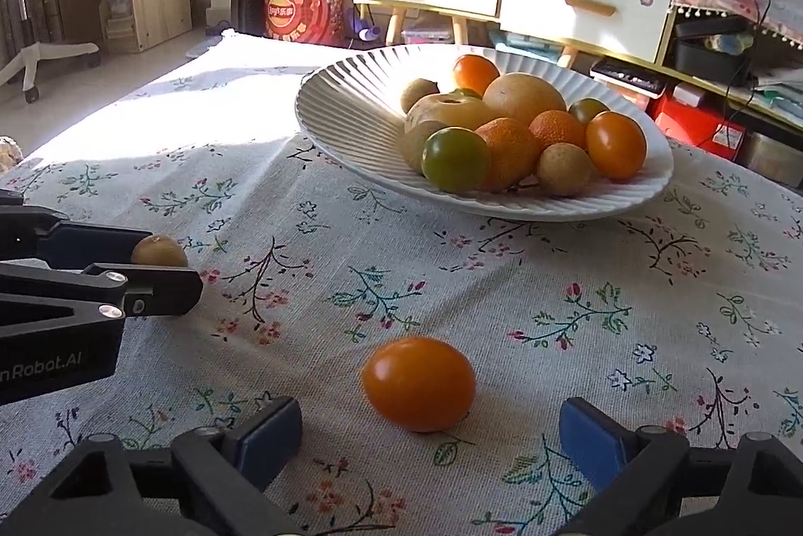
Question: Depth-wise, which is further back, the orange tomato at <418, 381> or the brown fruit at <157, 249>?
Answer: brown fruit

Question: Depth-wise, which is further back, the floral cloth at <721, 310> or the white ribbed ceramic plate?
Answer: white ribbed ceramic plate

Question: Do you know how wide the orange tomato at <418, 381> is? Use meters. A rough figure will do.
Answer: 0.03

